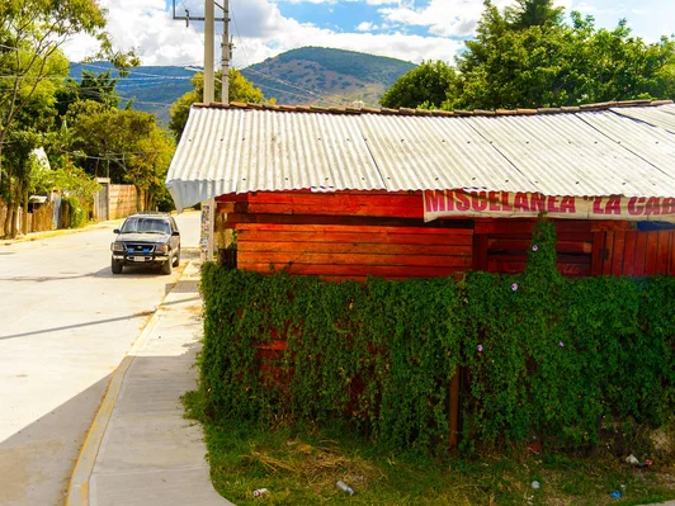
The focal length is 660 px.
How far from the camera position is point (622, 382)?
20.9 ft

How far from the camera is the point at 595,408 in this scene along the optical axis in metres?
6.24

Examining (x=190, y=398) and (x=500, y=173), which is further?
(x=190, y=398)

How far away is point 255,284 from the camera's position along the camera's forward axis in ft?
21.6

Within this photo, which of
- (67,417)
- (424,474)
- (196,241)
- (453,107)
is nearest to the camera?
(424,474)

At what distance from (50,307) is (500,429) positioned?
11.1 metres

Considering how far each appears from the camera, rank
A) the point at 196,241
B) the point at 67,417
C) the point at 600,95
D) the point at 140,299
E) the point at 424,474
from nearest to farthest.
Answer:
the point at 424,474 → the point at 67,417 → the point at 140,299 → the point at 600,95 → the point at 196,241

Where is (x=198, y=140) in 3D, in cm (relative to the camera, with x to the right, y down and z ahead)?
(-153, -124, 725)

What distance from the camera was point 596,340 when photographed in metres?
6.21

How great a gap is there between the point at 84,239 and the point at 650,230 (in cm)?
3052

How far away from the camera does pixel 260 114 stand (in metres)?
8.42

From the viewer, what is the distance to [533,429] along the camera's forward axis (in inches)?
255

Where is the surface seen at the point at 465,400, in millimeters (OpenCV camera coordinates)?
(1229, 1420, 6409)

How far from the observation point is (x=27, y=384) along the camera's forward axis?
8.73 m

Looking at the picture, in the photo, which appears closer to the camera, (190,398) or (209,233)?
(190,398)

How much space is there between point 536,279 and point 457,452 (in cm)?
182

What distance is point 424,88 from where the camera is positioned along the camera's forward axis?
40571 mm

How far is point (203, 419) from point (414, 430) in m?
2.25

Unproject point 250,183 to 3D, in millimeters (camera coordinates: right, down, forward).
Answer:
(-802, -644, 6081)

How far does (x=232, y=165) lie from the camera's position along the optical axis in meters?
6.51

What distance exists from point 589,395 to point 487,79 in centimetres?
1931

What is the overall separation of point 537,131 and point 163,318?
8.40 meters
